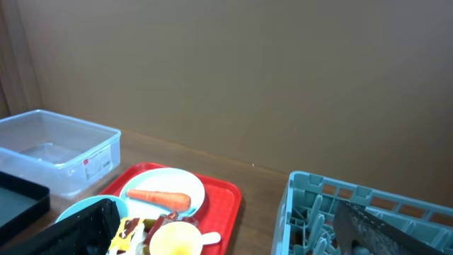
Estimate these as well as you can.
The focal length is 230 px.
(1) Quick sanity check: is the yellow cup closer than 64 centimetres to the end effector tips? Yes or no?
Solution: Yes.
